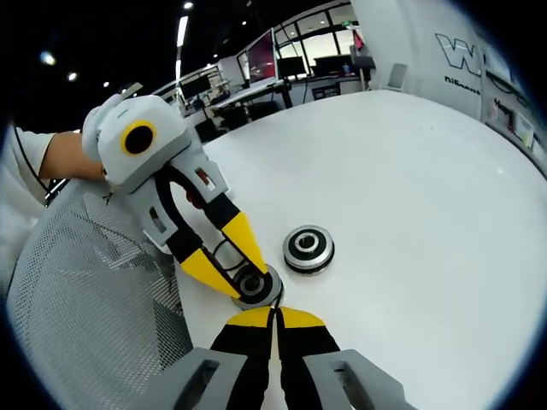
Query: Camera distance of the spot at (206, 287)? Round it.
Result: Around 6 inches.
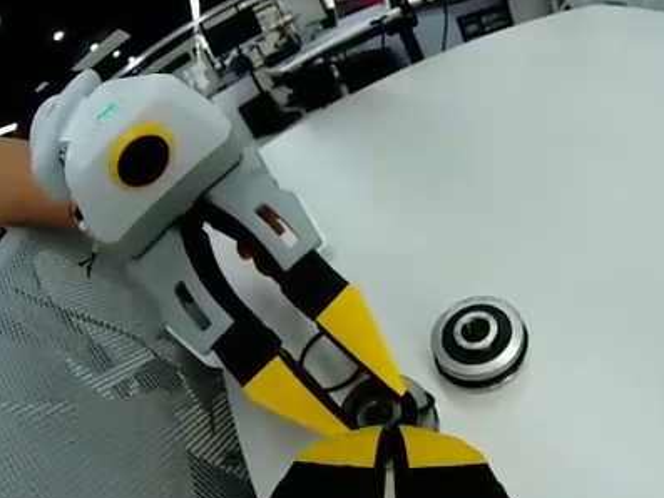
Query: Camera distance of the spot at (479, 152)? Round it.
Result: Around 11 inches.
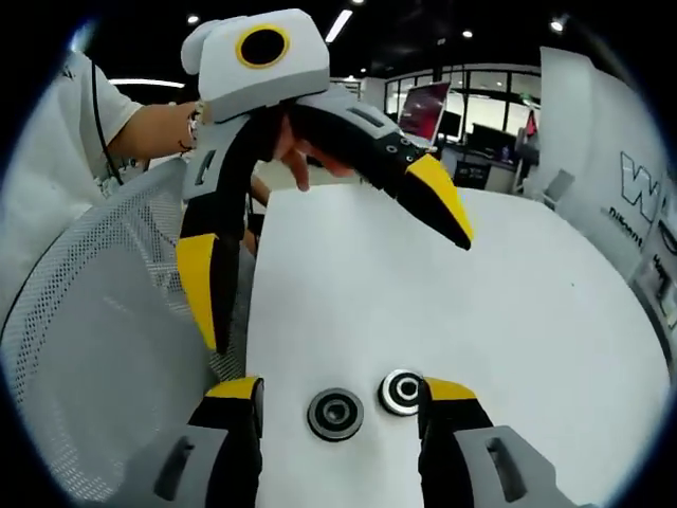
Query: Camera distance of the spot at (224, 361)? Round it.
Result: Around 8 inches.
